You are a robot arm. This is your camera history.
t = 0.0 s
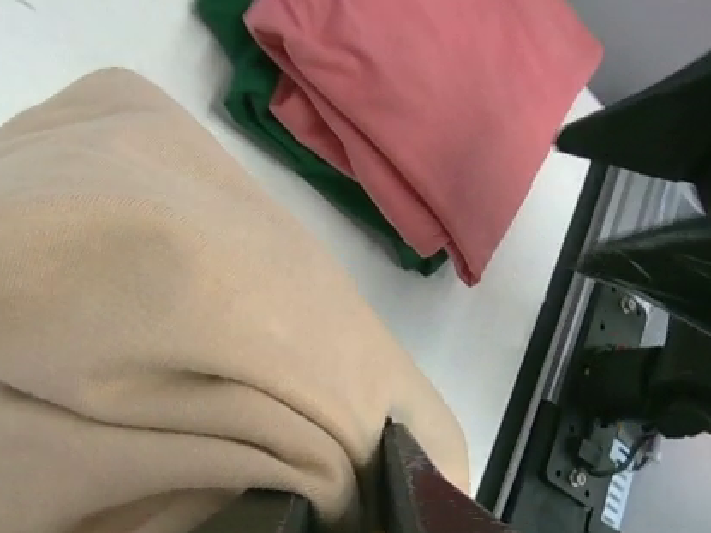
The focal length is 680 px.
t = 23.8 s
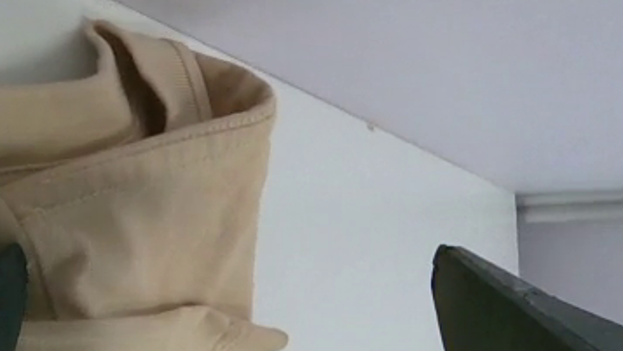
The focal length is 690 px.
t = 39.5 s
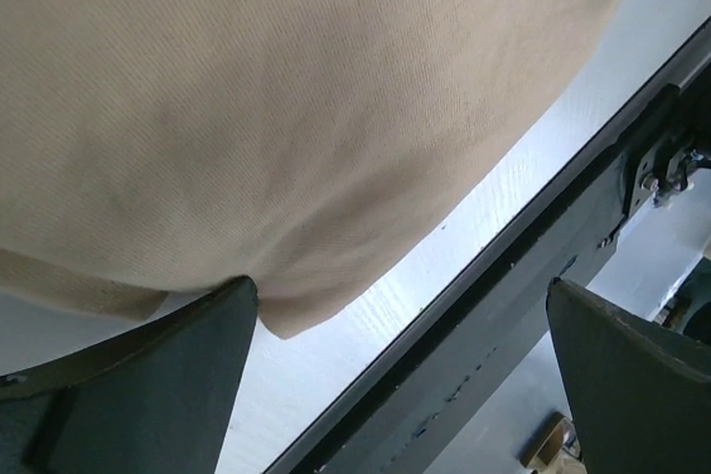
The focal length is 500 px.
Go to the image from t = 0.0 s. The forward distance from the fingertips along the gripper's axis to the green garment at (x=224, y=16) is thirteen inches.
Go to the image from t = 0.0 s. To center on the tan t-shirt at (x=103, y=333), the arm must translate left.
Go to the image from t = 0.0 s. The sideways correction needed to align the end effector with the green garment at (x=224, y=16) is three inches left.
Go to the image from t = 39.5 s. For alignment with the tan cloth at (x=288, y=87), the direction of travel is left.
